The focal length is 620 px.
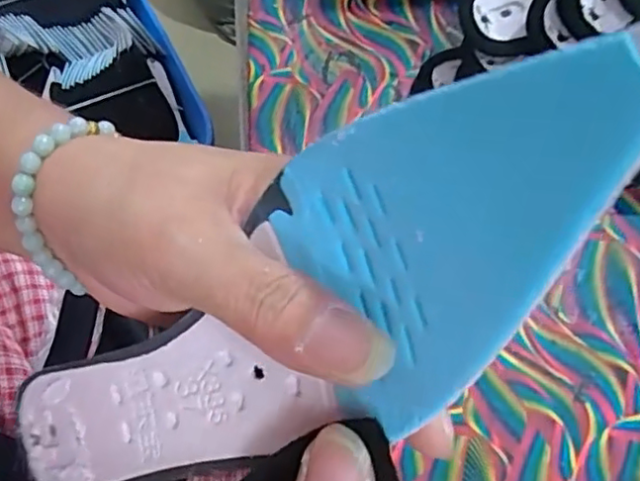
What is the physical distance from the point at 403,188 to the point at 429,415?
5.0cm

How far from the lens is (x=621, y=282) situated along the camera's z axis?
0.347 meters

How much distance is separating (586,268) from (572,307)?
0.023 metres

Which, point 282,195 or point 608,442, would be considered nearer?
point 282,195

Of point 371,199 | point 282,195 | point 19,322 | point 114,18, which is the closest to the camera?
point 371,199

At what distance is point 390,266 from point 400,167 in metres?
0.023

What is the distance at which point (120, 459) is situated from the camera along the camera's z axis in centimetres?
19.9

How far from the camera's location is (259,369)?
181mm

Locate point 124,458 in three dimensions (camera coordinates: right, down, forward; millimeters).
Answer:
(-64, 72, 198)

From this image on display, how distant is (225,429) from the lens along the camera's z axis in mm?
182

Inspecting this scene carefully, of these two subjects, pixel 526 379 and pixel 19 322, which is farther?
pixel 19 322

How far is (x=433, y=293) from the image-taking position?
0.455 ft

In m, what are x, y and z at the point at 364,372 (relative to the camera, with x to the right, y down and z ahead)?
(0.009, 0.029, 0.142)

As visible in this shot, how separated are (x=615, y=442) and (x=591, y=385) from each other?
0.026m

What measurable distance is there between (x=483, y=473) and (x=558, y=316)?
8.8 cm

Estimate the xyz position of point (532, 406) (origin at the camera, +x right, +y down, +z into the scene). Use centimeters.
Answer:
(9.7, 7.7, 31.3)

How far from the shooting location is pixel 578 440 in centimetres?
31.0

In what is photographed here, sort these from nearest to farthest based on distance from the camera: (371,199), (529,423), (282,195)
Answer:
(371,199) < (282,195) < (529,423)

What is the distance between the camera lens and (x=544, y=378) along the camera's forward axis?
12.55 inches

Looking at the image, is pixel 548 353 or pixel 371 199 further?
pixel 548 353

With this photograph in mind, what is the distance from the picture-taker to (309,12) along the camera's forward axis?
404 mm

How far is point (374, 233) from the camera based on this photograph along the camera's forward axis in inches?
5.91
